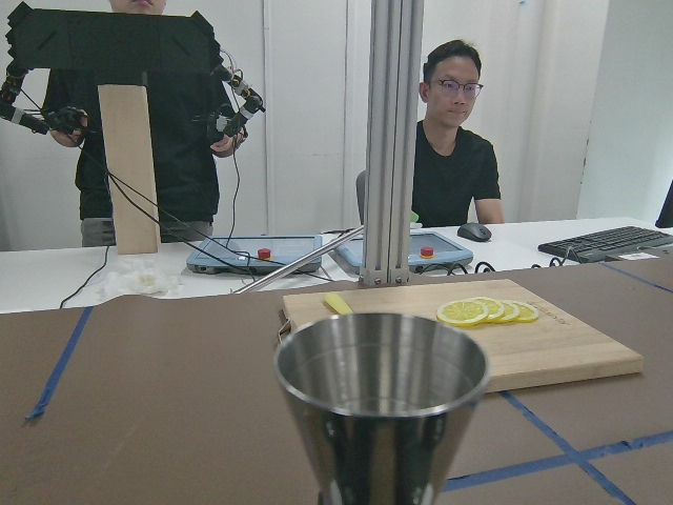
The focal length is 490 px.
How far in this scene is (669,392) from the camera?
1.491ft

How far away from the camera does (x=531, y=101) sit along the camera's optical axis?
8.298ft

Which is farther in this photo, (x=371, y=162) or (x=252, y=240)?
(x=252, y=240)

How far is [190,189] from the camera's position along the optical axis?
152.1 cm

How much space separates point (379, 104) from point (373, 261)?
0.211 meters

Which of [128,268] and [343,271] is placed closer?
[128,268]

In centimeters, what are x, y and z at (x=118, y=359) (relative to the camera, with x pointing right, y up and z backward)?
(-22.3, -10.6, -49.8)

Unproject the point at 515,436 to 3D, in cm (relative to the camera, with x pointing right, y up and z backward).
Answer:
(14.2, -14.4, -38.9)

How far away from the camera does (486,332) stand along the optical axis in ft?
1.738

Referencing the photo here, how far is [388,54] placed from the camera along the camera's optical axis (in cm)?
61.6

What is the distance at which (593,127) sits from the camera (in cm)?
223.4

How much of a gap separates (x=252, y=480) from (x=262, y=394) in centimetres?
10.8

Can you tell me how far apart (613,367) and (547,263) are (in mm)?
751

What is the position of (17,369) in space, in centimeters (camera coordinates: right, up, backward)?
(-31.2, -11.2, -47.6)

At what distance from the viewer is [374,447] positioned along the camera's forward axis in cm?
9.4

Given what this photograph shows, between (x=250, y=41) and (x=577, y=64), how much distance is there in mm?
1537

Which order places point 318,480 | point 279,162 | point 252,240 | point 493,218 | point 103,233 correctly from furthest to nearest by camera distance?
1. point 279,162
2. point 493,218
3. point 103,233
4. point 252,240
5. point 318,480

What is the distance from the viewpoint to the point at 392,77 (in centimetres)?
62.5

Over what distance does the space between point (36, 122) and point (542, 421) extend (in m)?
1.371

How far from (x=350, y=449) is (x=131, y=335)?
51.4cm

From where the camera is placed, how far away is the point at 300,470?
1.148 ft

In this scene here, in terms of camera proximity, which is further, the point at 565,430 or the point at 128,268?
the point at 128,268

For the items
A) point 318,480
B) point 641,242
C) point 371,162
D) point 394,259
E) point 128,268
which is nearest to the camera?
point 318,480
